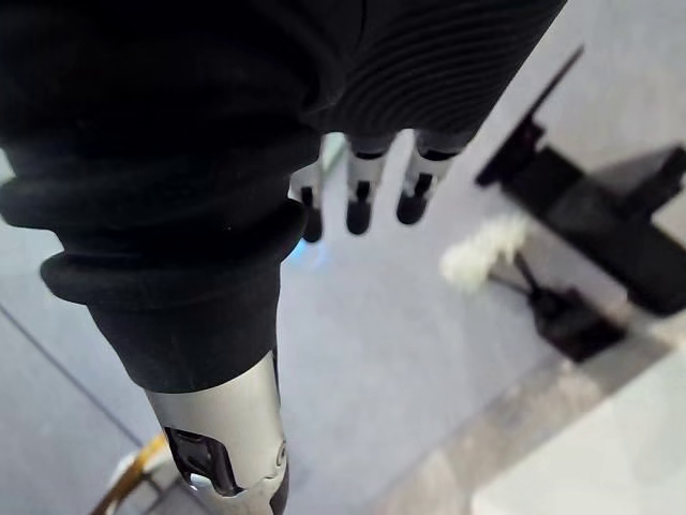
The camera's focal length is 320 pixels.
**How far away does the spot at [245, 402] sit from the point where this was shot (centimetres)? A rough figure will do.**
8 centimetres, roughly.

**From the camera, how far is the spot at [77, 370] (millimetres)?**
I'd estimate 560 millimetres.

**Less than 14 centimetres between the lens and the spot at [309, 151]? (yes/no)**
yes

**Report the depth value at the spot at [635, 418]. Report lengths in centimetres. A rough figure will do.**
It's 23 centimetres away.

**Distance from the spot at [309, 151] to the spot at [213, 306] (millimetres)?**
36 millimetres or so.

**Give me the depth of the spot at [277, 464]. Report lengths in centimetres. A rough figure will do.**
Maybe 10 centimetres.

